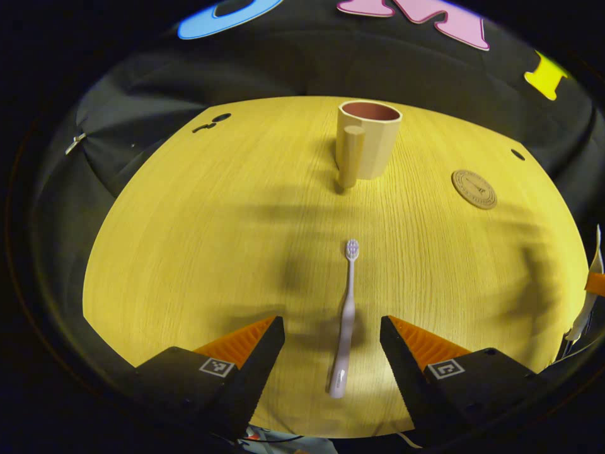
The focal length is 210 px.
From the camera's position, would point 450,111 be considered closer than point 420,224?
No

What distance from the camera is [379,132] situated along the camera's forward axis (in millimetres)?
181

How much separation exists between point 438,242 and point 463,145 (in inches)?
11.92

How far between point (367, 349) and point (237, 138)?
409 millimetres

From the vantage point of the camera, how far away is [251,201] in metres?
0.241

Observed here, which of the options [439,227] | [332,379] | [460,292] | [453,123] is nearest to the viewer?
[332,379]

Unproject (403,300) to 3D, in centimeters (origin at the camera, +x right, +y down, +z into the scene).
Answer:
(9.2, 7.8, 15.9)

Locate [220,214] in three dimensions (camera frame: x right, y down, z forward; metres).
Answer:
(-0.101, -0.017, 0.235)

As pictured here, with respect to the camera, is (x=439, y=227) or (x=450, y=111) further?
(x=450, y=111)

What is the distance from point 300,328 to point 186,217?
0.675 ft

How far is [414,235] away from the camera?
0.641 feet

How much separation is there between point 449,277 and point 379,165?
0.561ft

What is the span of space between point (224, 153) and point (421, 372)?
0.384 m

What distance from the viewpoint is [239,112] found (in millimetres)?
419

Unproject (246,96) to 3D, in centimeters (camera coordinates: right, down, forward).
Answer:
(-18.3, -42.9, 46.1)

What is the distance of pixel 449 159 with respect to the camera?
0.870 ft

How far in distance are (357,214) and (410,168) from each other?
0.431 feet

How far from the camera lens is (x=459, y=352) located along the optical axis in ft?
0.207

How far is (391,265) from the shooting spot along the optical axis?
0.180 metres

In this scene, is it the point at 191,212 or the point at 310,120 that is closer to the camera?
the point at 191,212

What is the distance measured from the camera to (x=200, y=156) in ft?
1.036

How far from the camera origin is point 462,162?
0.260 metres

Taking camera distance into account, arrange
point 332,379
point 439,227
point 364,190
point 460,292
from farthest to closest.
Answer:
1. point 364,190
2. point 439,227
3. point 460,292
4. point 332,379
